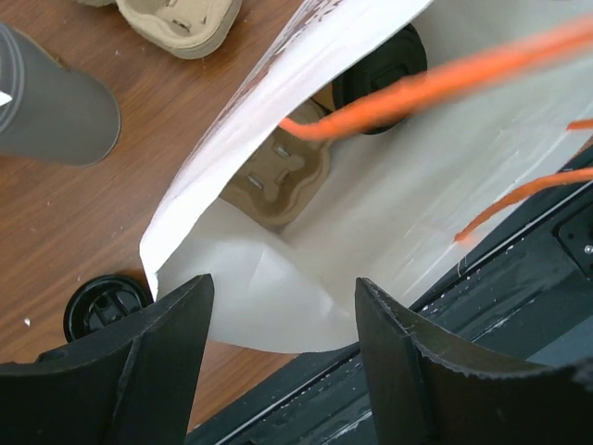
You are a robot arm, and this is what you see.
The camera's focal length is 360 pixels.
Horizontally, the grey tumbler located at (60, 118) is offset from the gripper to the left.
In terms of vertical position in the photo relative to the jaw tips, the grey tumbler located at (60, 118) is further up.
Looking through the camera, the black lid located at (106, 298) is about 39 centimeters away.
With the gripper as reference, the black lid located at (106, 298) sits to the left.
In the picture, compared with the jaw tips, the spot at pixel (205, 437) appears lower.
